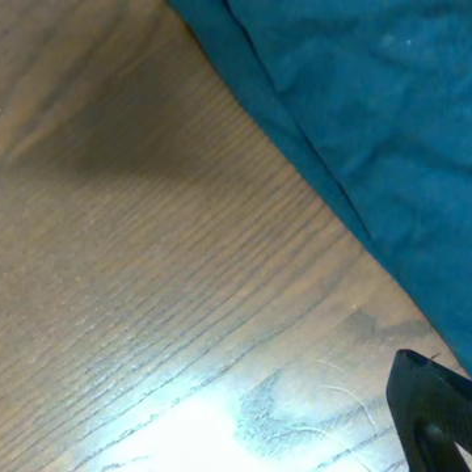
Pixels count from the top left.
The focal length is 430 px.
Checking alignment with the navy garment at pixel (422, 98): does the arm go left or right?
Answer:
right
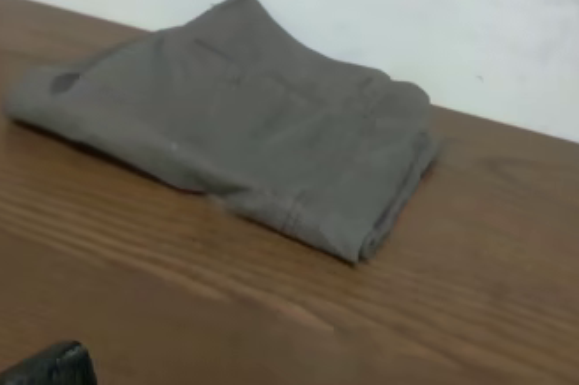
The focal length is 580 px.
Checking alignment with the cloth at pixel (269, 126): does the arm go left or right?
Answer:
left
